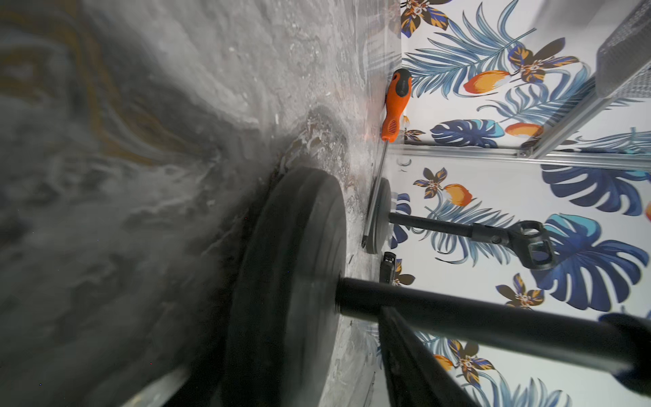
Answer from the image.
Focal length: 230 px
Q1. Compared to the point at 244,186, how much farther from the lens is the point at 428,34? A rough figure will do.
A1. The point at 428,34 is farther from the camera than the point at 244,186 by 14 inches.

Q2. Compared to the point at 301,66, how much farther from the lens is the point at 499,39? A rough figure will do.
A2. The point at 499,39 is farther from the camera than the point at 301,66 by 12 inches.

Q3. Compared to the point at 223,177, how much farther from the lens is the point at 510,264? A rough figure will do.
A3. The point at 510,264 is farther from the camera than the point at 223,177 by 24 inches.

Q4. The point at 272,42 is how far from the camera? A rough figure will do.
A4. The distance from the camera to the point at 272,42 is 4 inches.

Q5. How long would a straight line from the point at 510,264 to the point at 223,177 be? A rough figure will do.
A5. The straight-line distance between the point at 510,264 and the point at 223,177 is 35 inches.

Q6. Taking depth into account, what's the distance between the point at 244,186 and the point at 428,34? A rough figure will do.
A6. The actual distance between the point at 244,186 and the point at 428,34 is close to 20 inches.

Q7. Can you measure the point at 499,39 to the point at 272,42? A rough figure will do.
A7. The actual distance between the point at 499,39 and the point at 272,42 is close to 20 inches.

